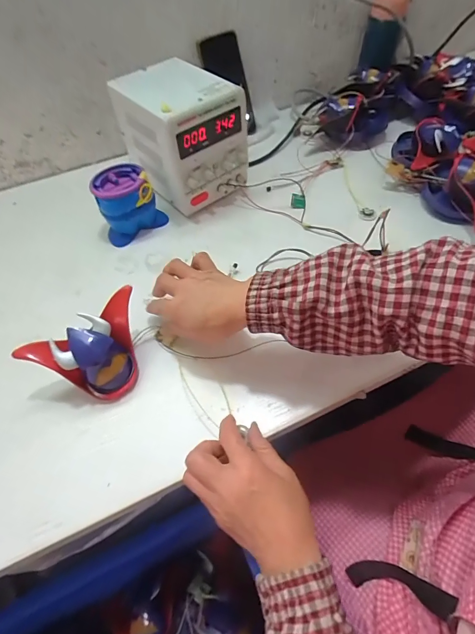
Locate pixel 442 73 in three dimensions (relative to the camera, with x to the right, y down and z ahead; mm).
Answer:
(380, -449, 660)

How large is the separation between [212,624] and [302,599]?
0.299 m

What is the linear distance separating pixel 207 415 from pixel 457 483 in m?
0.355

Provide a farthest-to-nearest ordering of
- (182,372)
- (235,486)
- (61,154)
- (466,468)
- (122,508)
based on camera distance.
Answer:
1. (61,154)
2. (466,468)
3. (182,372)
4. (122,508)
5. (235,486)

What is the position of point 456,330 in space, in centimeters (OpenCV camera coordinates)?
(16.1, 1.0, 26.4)

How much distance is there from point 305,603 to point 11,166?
0.729m

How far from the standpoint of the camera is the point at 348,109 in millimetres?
605

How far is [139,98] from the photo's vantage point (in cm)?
48.1

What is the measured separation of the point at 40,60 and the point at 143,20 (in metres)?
0.167

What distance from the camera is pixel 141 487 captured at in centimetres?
34.4

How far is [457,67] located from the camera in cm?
64.7

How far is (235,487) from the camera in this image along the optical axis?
0.291 metres

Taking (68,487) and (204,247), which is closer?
(68,487)

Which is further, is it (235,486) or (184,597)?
(184,597)

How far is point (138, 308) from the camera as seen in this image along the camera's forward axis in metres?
0.469

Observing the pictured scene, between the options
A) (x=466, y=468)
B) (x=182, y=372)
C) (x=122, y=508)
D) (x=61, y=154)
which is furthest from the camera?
(x=61, y=154)

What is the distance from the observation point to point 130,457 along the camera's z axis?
0.362 metres

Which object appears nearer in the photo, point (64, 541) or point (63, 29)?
point (64, 541)

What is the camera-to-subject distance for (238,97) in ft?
1.585

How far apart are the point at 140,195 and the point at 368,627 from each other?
593 mm

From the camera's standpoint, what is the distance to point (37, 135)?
605mm

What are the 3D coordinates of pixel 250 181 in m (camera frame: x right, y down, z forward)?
(0.024, -0.241, 0.636)

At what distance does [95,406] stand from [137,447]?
6.8cm
